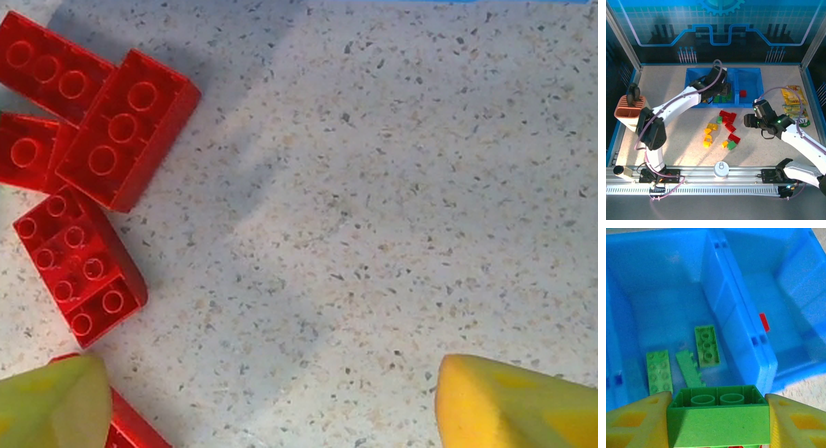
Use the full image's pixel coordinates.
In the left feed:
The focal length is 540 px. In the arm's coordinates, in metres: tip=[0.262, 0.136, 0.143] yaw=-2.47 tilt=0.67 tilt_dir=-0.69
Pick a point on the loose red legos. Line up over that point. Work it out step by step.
Loose red legos: pixel (128, 129)
Where the gripper would land: (324, 331)
Error right in the image ≈ -0.080 m
Error up in the image ≈ 0.085 m
Image right, in the arm's axes = (cos(yaw), sin(yaw)) = (cos(-2.47), sin(-2.47)) = (-0.783, -0.622)
Image up, in the arm's axes = (-sin(yaw), cos(yaw)) = (0.622, -0.783)
Move = error right × image right + error up × image up = -0.080 × (-0.783, -0.622) + 0.085 × (0.622, -0.783) = (0.116, -0.017) m
Target = tip + move = (0.262, 0.136) + (0.116, -0.017) = (0.378, 0.119) m
Length of the move = √(0.116² + (-0.017)²) = 0.117 m
Lined up to begin with (within 0.02 m)? 0.117 ≥ 0.02, so no
